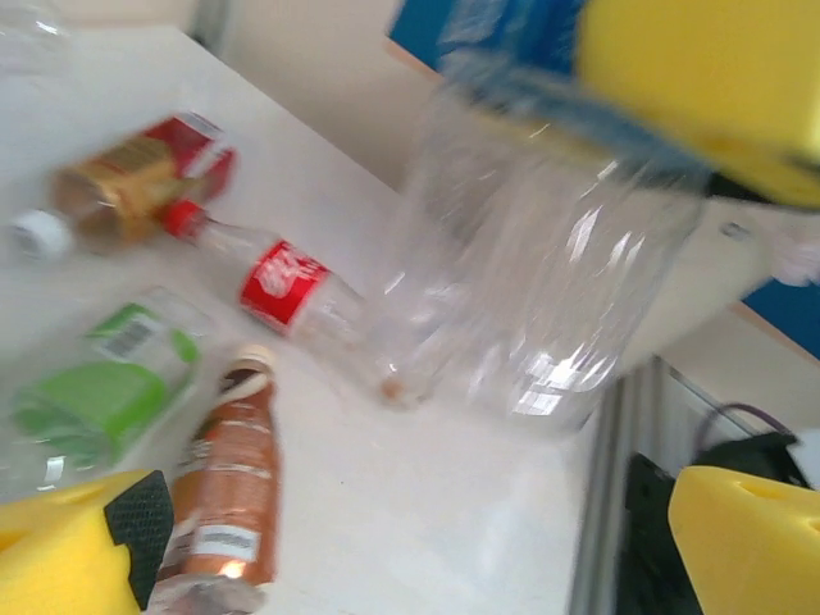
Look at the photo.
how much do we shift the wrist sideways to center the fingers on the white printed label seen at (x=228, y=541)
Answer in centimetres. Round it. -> 9 cm left or so.
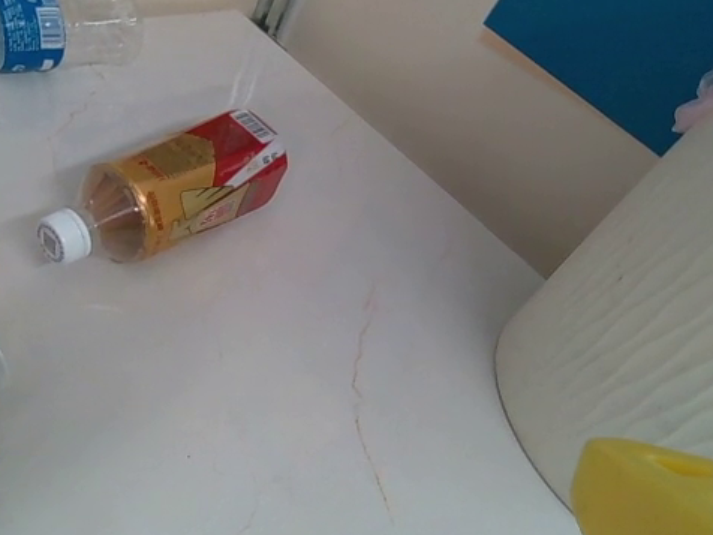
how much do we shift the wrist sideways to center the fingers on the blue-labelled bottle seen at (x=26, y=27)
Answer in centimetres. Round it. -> 18 cm left or so.
